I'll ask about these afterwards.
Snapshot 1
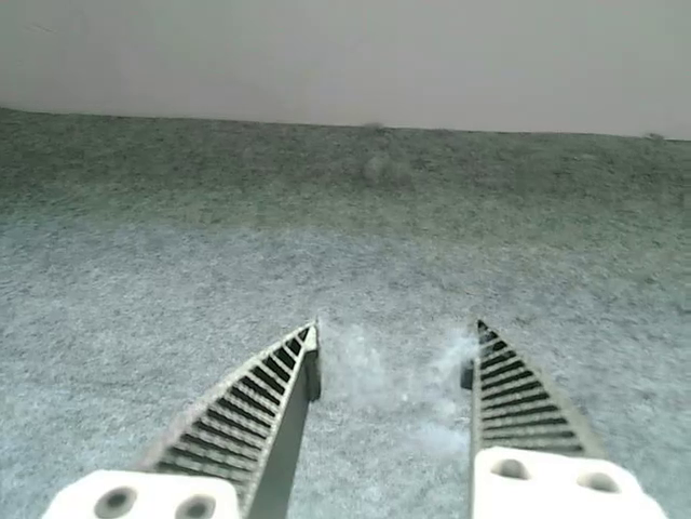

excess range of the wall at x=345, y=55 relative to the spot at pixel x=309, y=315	14.0 cm
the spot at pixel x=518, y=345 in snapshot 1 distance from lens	26.0 cm
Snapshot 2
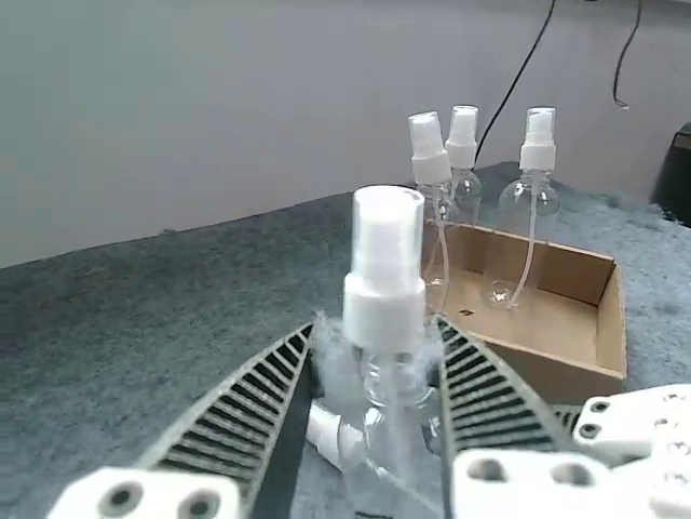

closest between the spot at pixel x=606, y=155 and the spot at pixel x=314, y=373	the spot at pixel x=314, y=373
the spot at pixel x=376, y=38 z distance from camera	50.0 cm
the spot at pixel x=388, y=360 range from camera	11.6 cm
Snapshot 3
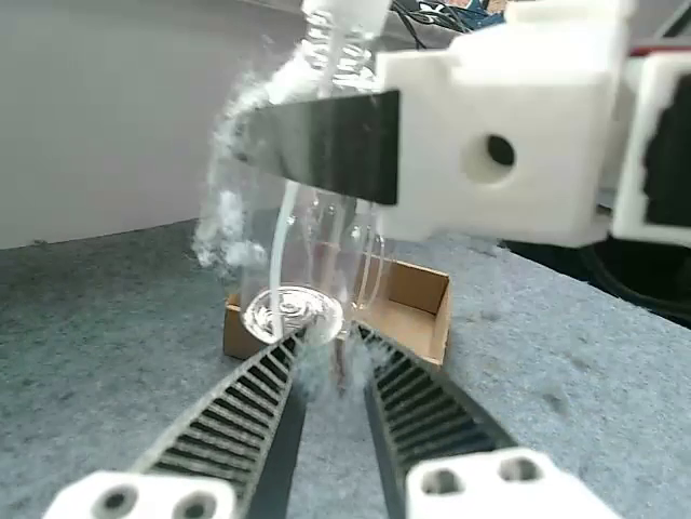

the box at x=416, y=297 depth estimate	45.5 cm
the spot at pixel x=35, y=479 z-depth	24.0 cm
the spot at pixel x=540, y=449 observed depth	32.1 cm
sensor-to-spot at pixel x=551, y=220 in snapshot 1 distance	34.3 cm
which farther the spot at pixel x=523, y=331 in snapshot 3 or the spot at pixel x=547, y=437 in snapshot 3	the spot at pixel x=523, y=331 in snapshot 3
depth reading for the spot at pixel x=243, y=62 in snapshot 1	43.2 cm
